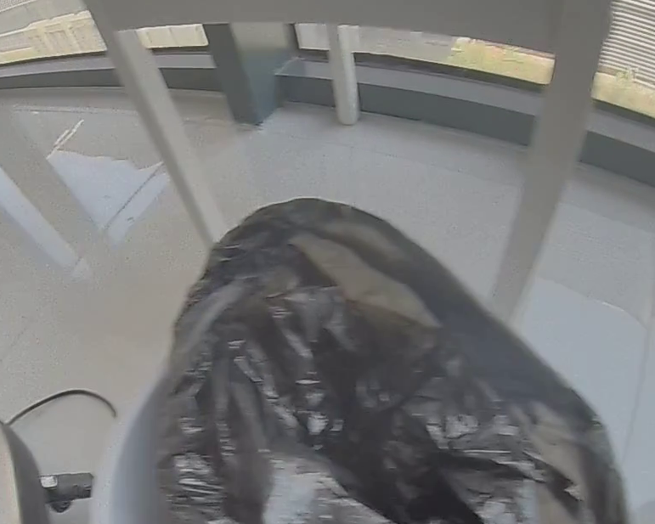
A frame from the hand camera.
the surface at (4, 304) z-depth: 61.3 centimetres.
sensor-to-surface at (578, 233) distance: 58.3 centimetres.
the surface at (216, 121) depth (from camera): 84.1 centimetres.
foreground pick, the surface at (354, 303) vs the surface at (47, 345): The surface at (354, 303).
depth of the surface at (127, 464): 19.6 centimetres.
